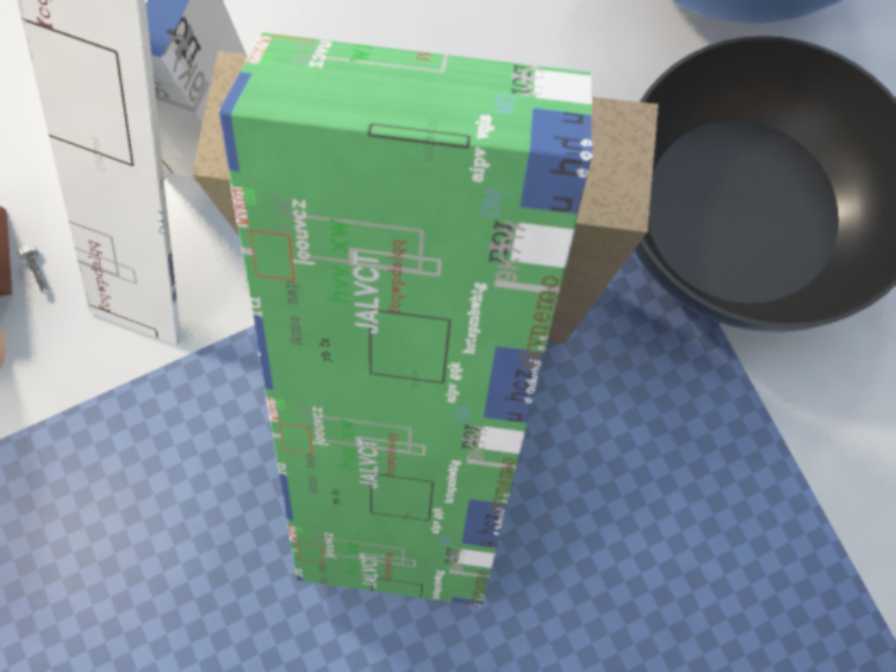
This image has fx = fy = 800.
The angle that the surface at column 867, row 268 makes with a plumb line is 31 deg.
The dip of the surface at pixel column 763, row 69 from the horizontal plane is 70 deg.
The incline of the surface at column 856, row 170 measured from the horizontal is 49 deg.
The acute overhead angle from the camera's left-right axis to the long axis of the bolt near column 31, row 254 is 63 deg.
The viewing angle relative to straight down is 12 deg.
